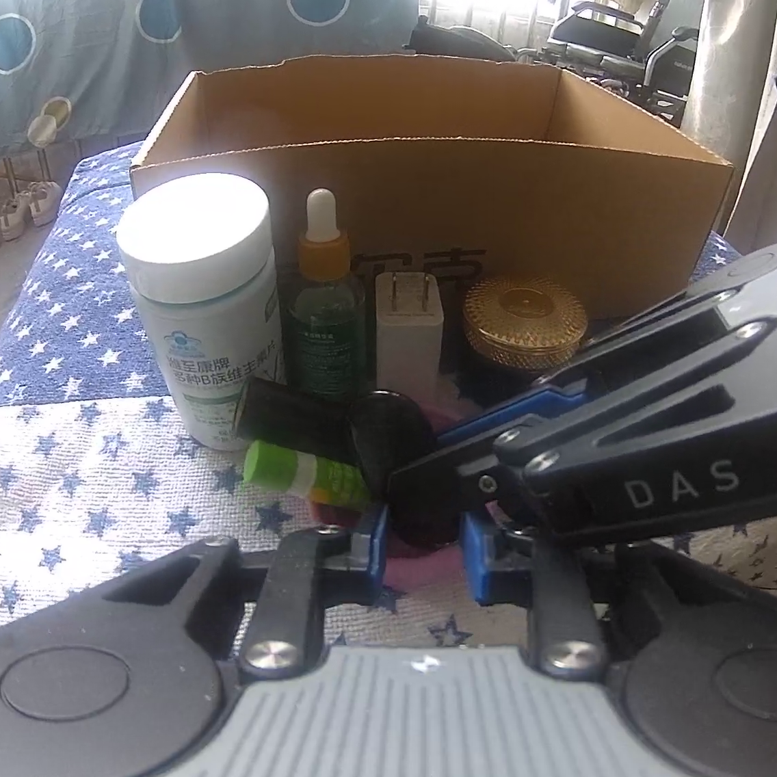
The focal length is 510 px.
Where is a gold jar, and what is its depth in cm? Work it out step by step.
Position in the image: (526, 325)
Endpoints: (464, 322), (587, 327)
Size in the image = √((587 − 464)² + (327 − 322)²) = 123 px
Actual size ≈ 5.6 cm
Depth = focal length × actual size ÷ size in the image = 510 × 5.6 ÷ 123 = 23.2 cm
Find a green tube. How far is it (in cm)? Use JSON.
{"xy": [304, 472], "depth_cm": 15.1}
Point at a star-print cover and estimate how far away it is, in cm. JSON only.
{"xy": [78, 468], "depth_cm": 19.2}
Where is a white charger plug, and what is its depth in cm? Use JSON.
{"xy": [410, 332], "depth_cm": 20.8}
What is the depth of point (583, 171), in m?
0.22
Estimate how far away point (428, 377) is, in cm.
22.6
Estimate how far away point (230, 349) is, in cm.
16.7
